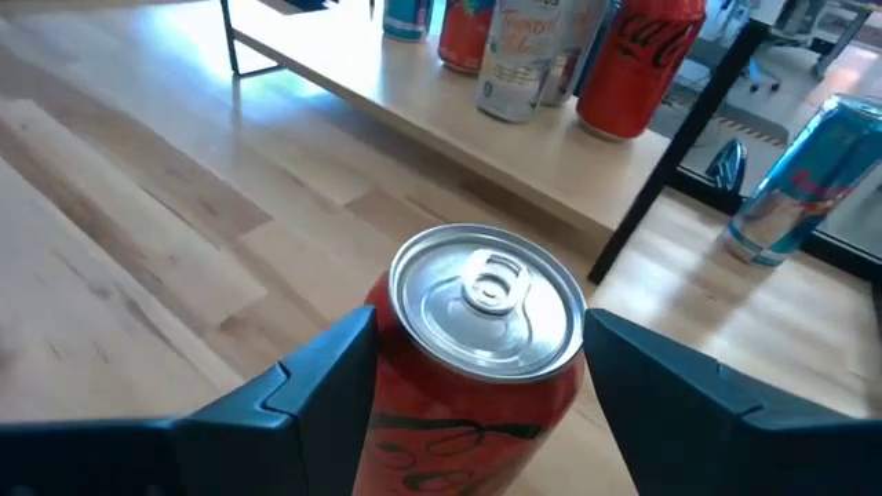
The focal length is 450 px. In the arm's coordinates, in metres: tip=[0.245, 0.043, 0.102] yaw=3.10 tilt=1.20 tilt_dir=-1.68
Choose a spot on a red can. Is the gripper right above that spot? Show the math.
Red can: pixel (476, 361)
Going straight down, the gripper lands at: (492, 325)
Error right in the picture: about -0.005 m
Error up in the picture: about -0.013 m
Picture right, in the arm's axes = (cos(yaw), sin(yaw)) = (cos(3.10), sin(3.10)) = (-0.999, 0.042)
Picture up, in the arm's axes = (-sin(yaw), cos(yaw)) = (-0.042, -0.999)
Move = error right * picture right + error up * picture up = -0.005 * (-0.999, 0.042) + (-0.013) * (-0.042, -0.999) = (0.006, 0.013) m
Goal = tip + move = (0.245, 0.043) + (0.006, 0.013) = (0.251, 0.056) m
Distance to move = sqrt(0.006^2 + 0.013^2) = 0.014 m
Lined up (within 0.02 m)? 0.014 < 0.02, so yes
